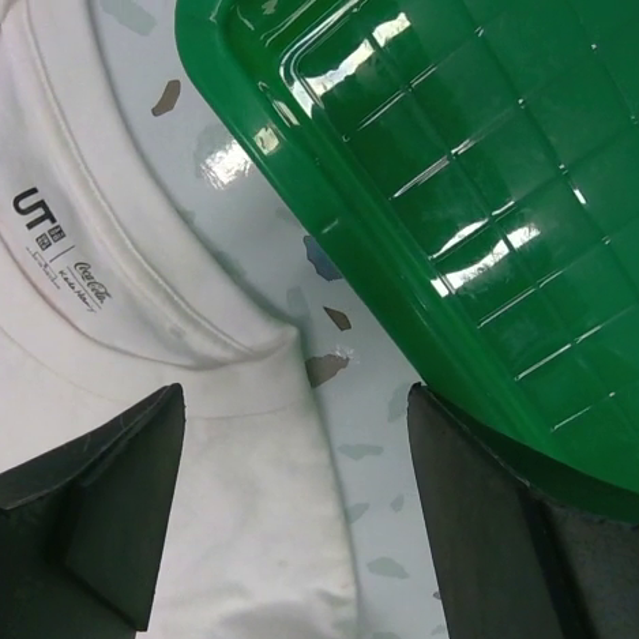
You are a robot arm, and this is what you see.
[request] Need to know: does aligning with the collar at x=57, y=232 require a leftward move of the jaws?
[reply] Yes
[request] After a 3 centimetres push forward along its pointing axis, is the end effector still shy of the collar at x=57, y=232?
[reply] Yes
